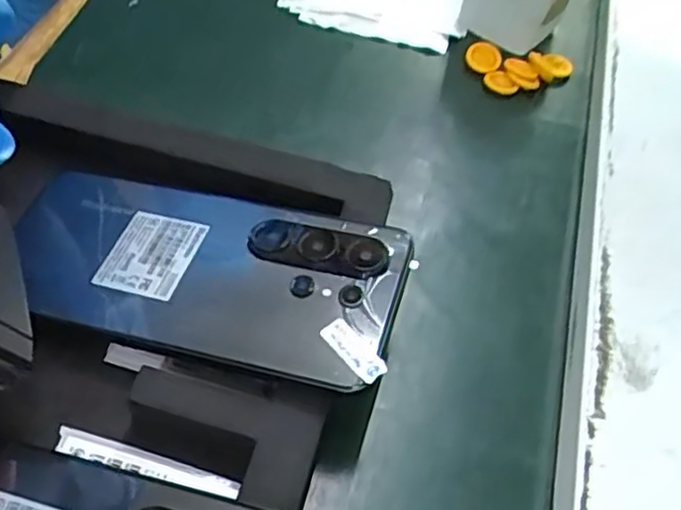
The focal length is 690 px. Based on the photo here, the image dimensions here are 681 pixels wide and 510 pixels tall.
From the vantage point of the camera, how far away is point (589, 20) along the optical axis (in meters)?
0.511

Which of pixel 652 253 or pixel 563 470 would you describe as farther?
pixel 652 253

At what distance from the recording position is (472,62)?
42.9cm

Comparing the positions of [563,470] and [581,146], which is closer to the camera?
[563,470]

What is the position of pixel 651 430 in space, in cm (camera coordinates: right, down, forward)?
(12.3, 6.9, 27.4)

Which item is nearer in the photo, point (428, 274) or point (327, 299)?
point (327, 299)

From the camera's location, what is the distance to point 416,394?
11.60 inches

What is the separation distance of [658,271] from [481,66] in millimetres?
171

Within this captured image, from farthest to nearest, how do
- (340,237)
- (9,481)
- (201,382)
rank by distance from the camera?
(340,237) → (201,382) → (9,481)

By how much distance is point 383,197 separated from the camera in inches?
12.51

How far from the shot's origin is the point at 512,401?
0.299 metres

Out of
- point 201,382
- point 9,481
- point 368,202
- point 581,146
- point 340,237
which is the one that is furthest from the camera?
point 581,146

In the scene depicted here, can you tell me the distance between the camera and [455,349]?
1.024 feet

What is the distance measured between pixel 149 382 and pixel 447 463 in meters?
0.122

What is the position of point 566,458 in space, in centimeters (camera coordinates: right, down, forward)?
(8.6, 7.8, 26.4)

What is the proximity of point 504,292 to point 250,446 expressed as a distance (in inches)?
6.00

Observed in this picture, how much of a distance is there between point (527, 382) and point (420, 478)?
2.64 inches

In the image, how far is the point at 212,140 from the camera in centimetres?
32.4

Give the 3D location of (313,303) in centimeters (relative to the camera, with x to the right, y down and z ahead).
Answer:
(-1.1, 1.9, 26.8)

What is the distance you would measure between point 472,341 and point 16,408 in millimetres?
192

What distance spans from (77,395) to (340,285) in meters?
0.112

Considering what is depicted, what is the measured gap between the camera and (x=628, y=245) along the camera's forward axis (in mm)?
328

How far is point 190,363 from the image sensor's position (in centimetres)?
26.2
